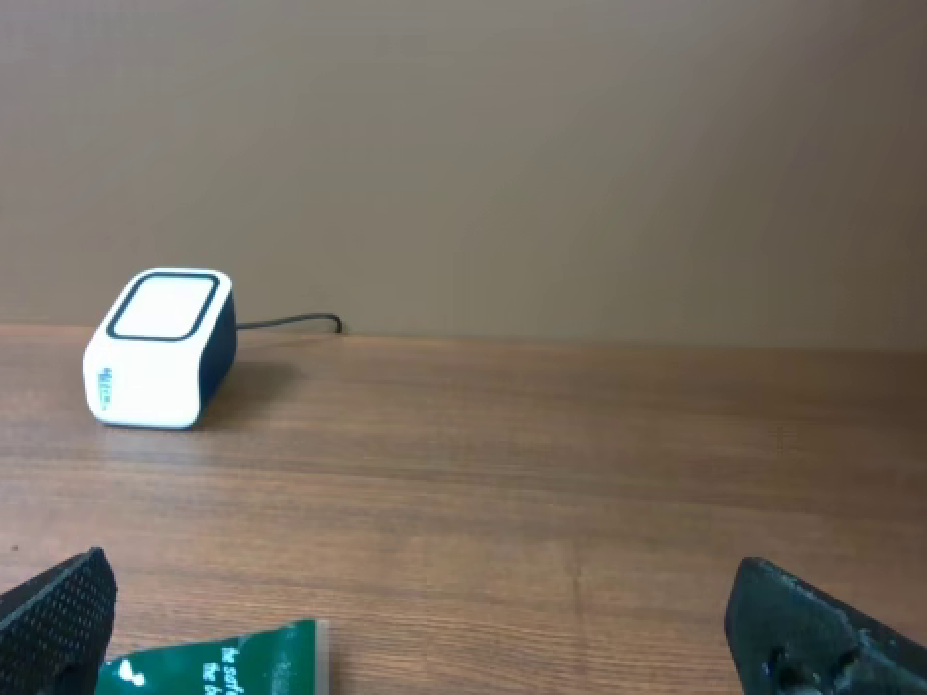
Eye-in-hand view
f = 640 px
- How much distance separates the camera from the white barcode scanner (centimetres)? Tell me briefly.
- It's about 45.6cm away.
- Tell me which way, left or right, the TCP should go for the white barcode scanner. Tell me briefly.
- Pretty sure it's left.
